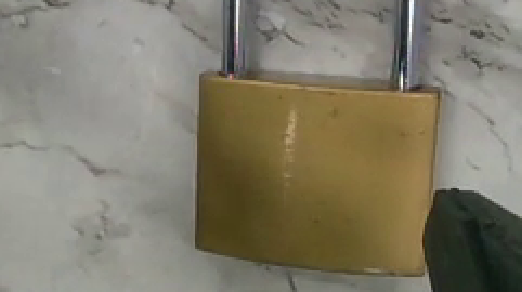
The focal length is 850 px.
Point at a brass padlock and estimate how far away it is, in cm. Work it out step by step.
Location: (315, 167)
Edges: (224, 13), (418, 30)
Size in the image = sqrt((418 - 224)^2 + (30 - 13)^2) = 195 px
Real size: about 4.7 cm
Depth = focal length * real size / size in the image = 850 * 4.7 / 195 = 20.5 cm
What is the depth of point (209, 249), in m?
0.211
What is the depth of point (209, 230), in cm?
21.0
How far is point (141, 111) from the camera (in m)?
0.223
